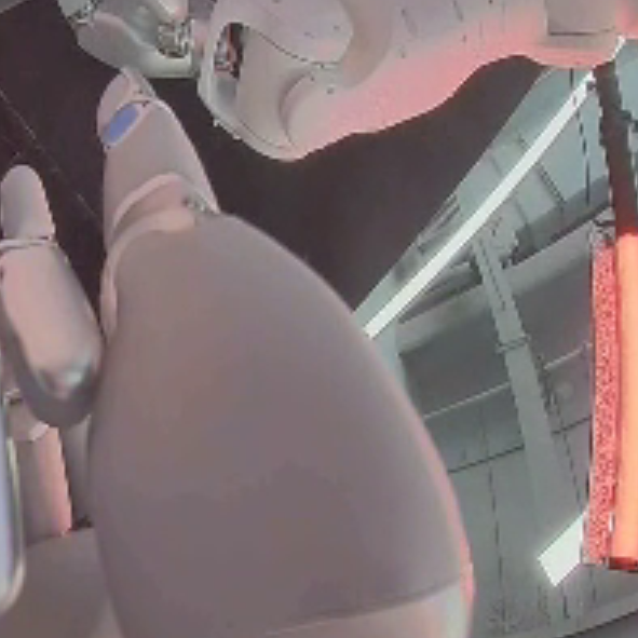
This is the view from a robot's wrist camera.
Point x=458, y=387 is how far from the camera in m?

2.96

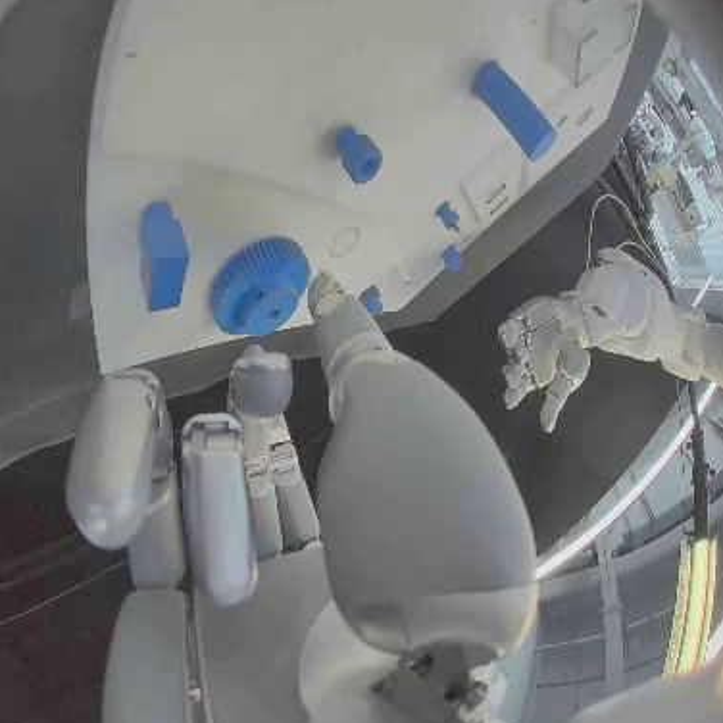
The blue block at x=164, y=252 is how far from the camera in m?

0.06

